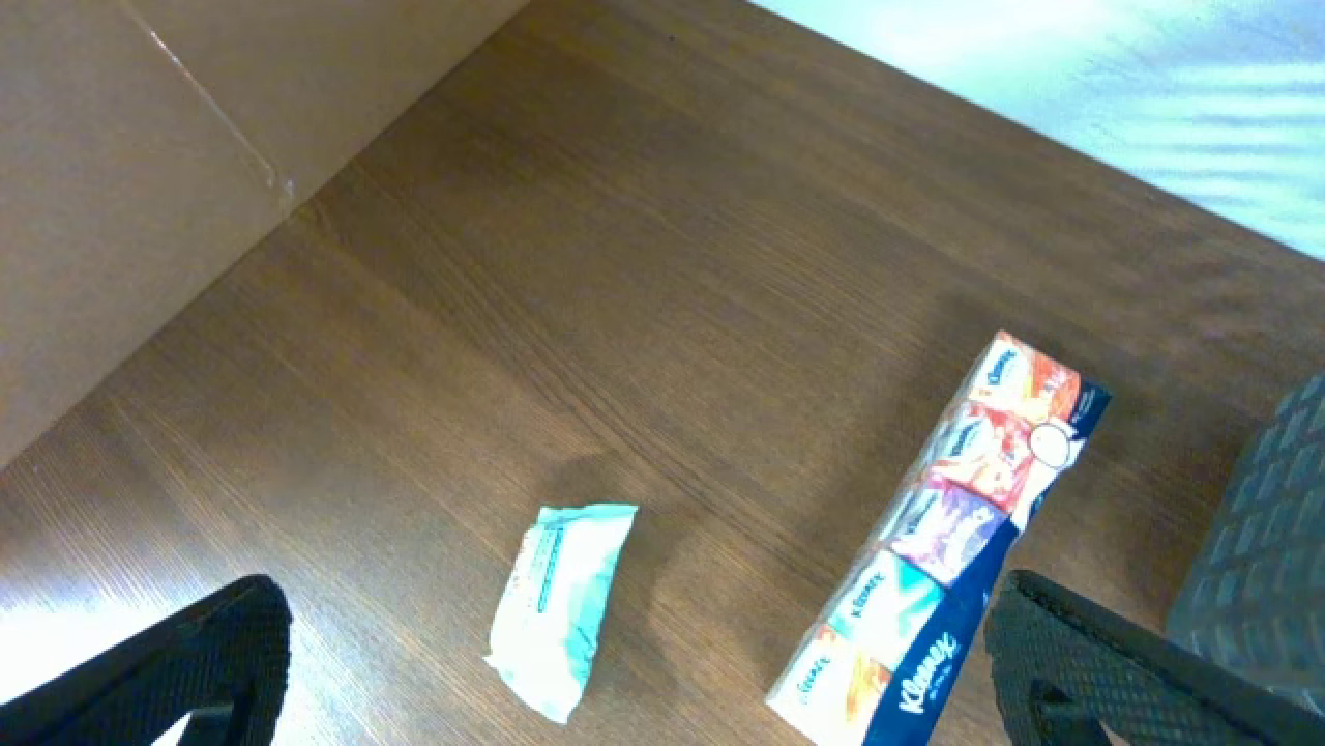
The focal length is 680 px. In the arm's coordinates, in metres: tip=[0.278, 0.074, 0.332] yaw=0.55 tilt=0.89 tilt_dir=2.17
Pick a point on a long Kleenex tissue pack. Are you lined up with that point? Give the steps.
Long Kleenex tissue pack: at (862, 686)
Where the gripper would land if it went straight down: (696, 665)
Gap right in the image ≈ 0.087 m
Gap up in the image ≈ -0.011 m
Image right, in the arm's axes = (cos(yaw), sin(yaw)) = (cos(0.55), sin(0.55)) = (0.853, 0.523)
Image up, in the arm's axes = (-sin(yaw), cos(yaw)) = (-0.523, 0.853)
Move = gap right × image right + gap up × image up = 0.087 × (0.853, 0.523) + (-0.011) × (-0.523, 0.853) = (0.080, 0.036) m
Target = tip + move = (0.278, 0.074) + (0.080, 0.036) = (0.358, 0.110) m
Length of the move = √(0.080² + 0.036²) = 0.088 m
Lined up (within 0.02 m)? 0.088 ≥ 0.02, so no
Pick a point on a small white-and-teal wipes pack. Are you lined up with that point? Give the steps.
Small white-and-teal wipes pack: at (553, 599)
Where the gripper would land if it went straight down: (696, 665)
Gap right in the image ≈ -0.081 m
Gap up in the image ≈ 0.034 m
Image right, in the arm's axes = (cos(yaw), sin(yaw)) = (cos(0.55), sin(0.55)) = (0.853, 0.523)
Image up, in the arm's axes = (-sin(yaw), cos(yaw)) = (-0.523, 0.853)
Move = gap right × image right + gap up × image up = -0.081 × (0.853, 0.523) + 0.034 × (-0.523, 0.853) = (-0.087, -0.013) m
Target = tip + move = (0.278, 0.074) + (-0.087, -0.013) = (0.191, 0.061) m
Length of the move = √((-0.087)² + (-0.013)²) = 0.088 m
Lined up (within 0.02 m)? 0.088 ≥ 0.02, so no
